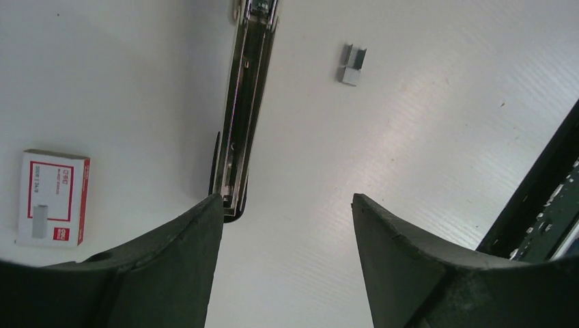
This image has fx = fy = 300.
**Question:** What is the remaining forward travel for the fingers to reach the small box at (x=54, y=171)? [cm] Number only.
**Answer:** 4.8

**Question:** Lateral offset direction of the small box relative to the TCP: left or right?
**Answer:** left

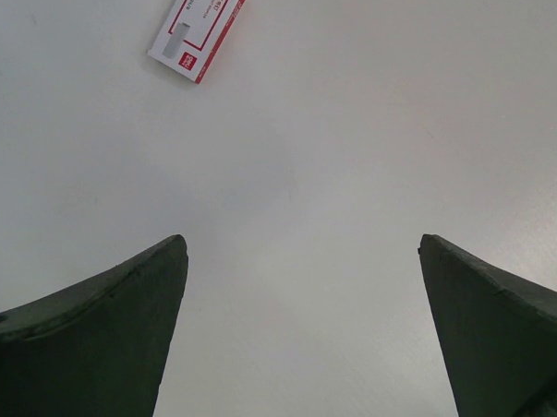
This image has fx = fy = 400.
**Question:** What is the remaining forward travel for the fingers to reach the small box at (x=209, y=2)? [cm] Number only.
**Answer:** 19.1

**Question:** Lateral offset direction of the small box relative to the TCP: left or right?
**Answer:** left

